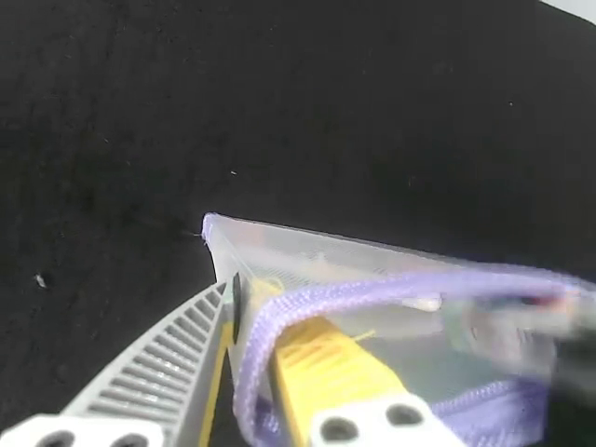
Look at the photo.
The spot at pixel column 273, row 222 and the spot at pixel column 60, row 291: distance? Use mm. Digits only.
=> 142
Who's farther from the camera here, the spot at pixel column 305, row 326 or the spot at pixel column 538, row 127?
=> spot at pixel column 538, row 127
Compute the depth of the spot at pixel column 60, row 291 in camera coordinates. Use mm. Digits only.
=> 265
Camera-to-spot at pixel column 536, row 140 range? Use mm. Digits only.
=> 341
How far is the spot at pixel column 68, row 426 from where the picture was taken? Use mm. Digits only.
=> 70
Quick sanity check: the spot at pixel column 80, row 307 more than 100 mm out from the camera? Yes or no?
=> yes
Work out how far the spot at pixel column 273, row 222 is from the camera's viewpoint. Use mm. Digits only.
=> 294
